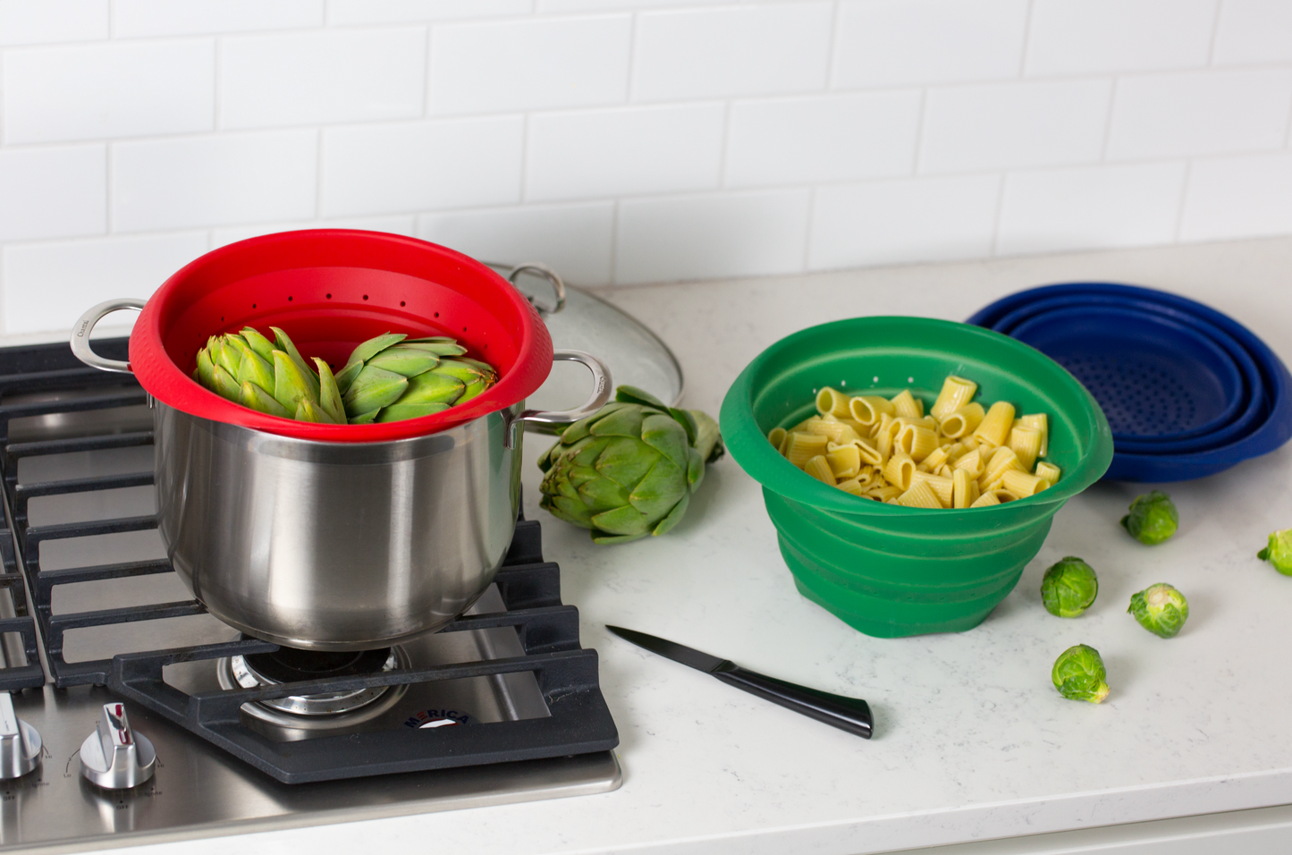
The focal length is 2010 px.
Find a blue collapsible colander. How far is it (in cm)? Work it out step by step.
Location: (1201, 327)
Edge pixels: (1035, 301), (1257, 422)
Size in the image = √((1257 - 1035)² + (422 - 301)²) = 253 px
True size ≈ 18.0 cm
Depth = focal length · true size / size in the image = 2010 · 18.0 / 253 = 143.0 cm
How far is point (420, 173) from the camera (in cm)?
148.6
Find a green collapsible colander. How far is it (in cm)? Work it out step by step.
Location: (894, 537)
Edge pixels: (723, 436), (1092, 483)
Size in the image = √((1092 - 723)² + (483 - 436)²) = 372 px
True size ≈ 22.8 cm
Depth = focal length · true size / size in the image = 2010 · 22.8 / 372 = 123.2 cm
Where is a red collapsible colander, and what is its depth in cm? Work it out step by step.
Location: (339, 317)
Edge pixels: (137, 322), (544, 325)
Size in the image = √((544 - 137)² + (325 - 322)²) = 407 px
True size ≈ 24.2 cm
Depth = focal length · true size / size in the image = 2010 · 24.2 / 407 = 119.5 cm
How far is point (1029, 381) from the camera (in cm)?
132.0
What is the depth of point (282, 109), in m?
1.433
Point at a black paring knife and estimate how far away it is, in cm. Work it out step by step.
Location: (764, 683)
Edge pixels: (606, 627), (870, 724)
Size in the image = √((870 - 606)² + (724 - 627)²) = 281 px
True size ≈ 16.6 cm
Depth = focal length · true size / size in the image = 2010 · 16.6 / 281 = 118.7 cm
